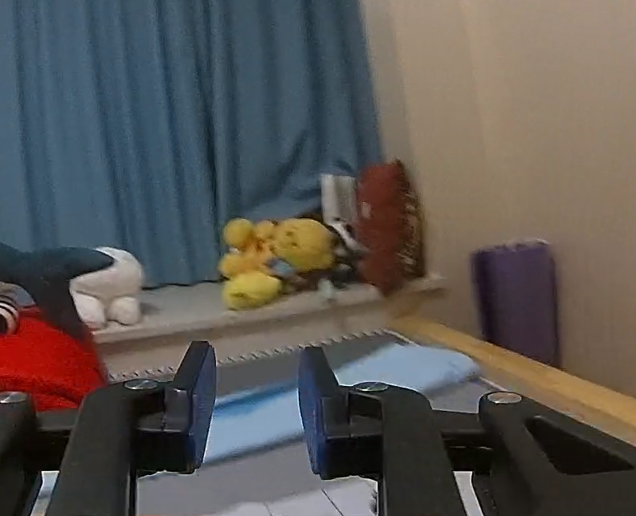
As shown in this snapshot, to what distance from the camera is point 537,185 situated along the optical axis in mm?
1596

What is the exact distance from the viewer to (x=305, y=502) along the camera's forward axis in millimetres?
872

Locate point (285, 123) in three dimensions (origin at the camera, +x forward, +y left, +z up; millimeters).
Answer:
(2382, 128, 541)

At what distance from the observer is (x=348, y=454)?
93 millimetres

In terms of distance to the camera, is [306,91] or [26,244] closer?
[26,244]

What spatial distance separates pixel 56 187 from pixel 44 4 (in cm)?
75.3

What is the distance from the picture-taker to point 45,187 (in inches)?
83.56

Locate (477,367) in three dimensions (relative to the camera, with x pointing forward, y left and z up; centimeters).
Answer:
(127.0, -35.0, -24.2)

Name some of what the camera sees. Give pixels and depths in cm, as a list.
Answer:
- blue curtain (167, 80): 222.4 cm
- wooden bed rail (624, 417): 85.4 cm

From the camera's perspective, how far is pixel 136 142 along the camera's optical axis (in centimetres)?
221.6

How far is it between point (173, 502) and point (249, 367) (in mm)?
685

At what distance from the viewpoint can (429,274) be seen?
5.964 ft

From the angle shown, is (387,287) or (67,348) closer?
(67,348)

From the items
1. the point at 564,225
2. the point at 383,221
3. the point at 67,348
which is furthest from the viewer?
the point at 383,221

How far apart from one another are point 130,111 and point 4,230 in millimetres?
681

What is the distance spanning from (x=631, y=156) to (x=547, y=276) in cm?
43.5

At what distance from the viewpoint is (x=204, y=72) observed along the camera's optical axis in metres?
2.27

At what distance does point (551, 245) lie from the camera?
157.4 centimetres
